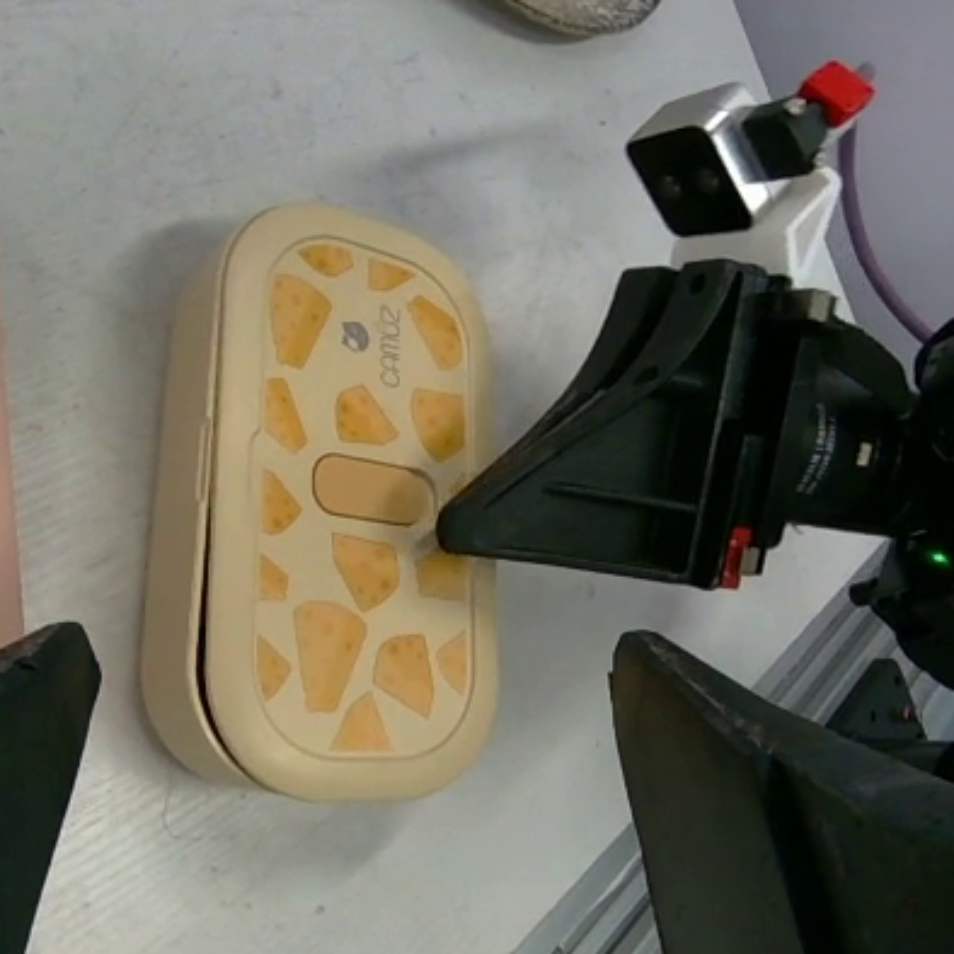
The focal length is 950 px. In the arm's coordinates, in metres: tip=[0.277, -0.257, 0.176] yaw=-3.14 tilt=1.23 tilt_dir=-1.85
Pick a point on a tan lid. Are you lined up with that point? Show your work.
Tan lid: pixel (352, 366)
Spot straight below the gripper: (17, 708)
Gap right in the picture ≈ 0.077 m
Gap up in the picture ≈ 0.108 m
Picture right, in the arm's axes = (cos(yaw), sin(yaw)) = (cos(-3.14), sin(-3.14)) = (-1.000, -0.002)
Picture up, in the arm's axes = (-sin(yaw), cos(yaw)) = (0.002, -1.000)
Move = gap right · picture right + gap up · picture up = 0.077 · (-1.000, -0.002) + 0.108 · (0.002, -1.000) = (-0.077, -0.108) m
Goal = tip + move = (0.277, -0.257) + (-0.077, -0.108) = (0.200, -0.365) m
Length of the move = √((-0.077)² + (-0.108)²) = 0.133 m
Lined up (within 0.02 m)? 0.133 ≥ 0.02, so no
